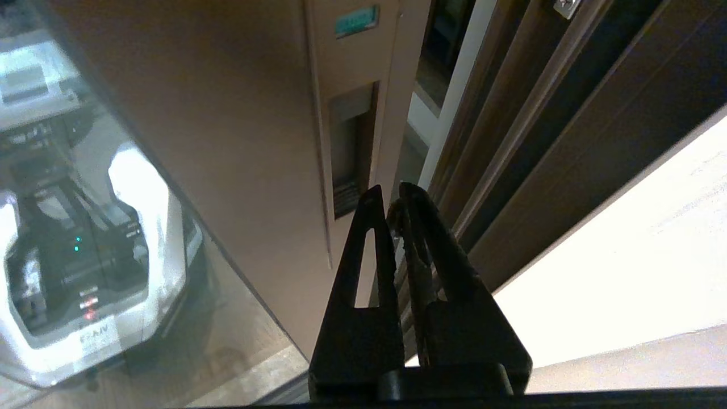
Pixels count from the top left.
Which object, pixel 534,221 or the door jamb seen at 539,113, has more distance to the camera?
Pixel 534,221.
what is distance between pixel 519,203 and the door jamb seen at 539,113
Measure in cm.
Roughly 7.7 centimetres.
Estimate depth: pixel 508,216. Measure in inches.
Roughly 11.2 inches.
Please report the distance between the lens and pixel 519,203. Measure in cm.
Roughly 26.7 centimetres.
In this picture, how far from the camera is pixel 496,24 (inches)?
Roughly 7.7 inches.
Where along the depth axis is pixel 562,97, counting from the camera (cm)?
Roughly 19.5 centimetres.
